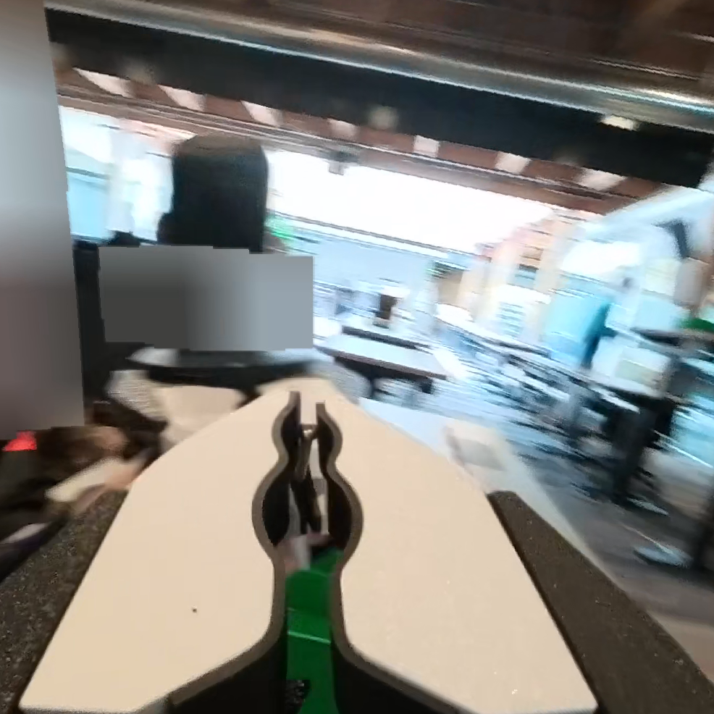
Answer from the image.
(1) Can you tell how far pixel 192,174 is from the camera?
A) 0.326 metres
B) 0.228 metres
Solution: B
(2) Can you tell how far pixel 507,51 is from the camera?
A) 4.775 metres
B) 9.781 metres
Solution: A
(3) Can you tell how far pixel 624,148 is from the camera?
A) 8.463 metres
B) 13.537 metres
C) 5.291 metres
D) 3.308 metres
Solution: C
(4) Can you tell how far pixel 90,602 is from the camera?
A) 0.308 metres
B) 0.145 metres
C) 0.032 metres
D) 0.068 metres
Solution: D
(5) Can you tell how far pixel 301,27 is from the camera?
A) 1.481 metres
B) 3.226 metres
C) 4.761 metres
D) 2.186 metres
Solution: C
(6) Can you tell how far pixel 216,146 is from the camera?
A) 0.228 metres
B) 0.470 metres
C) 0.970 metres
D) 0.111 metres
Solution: A
